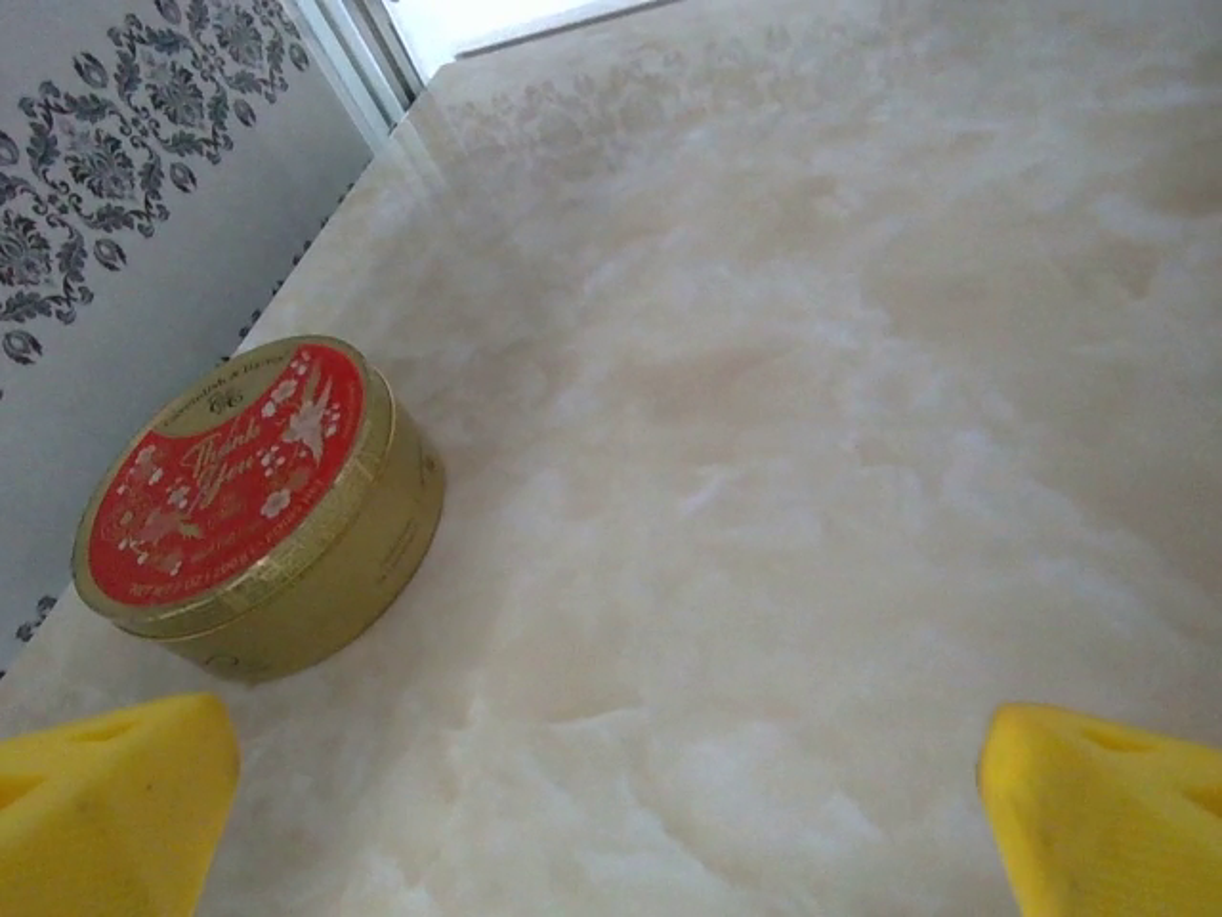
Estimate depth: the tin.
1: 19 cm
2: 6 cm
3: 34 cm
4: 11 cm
1
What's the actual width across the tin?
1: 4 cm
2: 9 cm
2
